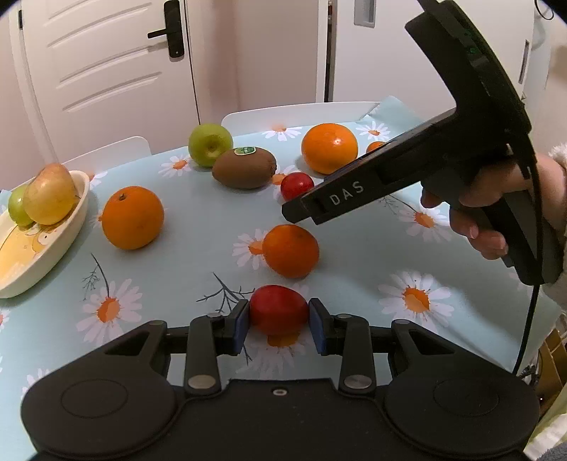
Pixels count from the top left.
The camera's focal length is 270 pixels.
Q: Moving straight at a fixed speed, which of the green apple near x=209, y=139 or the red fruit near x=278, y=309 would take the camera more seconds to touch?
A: the green apple
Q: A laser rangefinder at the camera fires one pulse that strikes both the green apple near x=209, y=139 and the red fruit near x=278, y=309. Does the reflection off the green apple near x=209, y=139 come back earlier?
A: no
